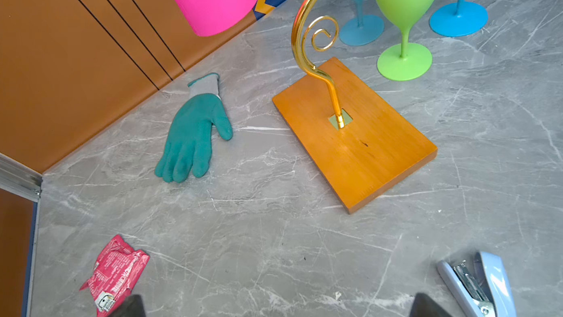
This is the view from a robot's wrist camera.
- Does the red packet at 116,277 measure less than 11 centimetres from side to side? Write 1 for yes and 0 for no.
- 1
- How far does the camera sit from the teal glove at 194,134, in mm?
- 456 millimetres.
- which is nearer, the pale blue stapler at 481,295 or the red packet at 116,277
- The pale blue stapler.
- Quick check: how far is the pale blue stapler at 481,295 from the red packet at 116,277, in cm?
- 41.8 centimetres.
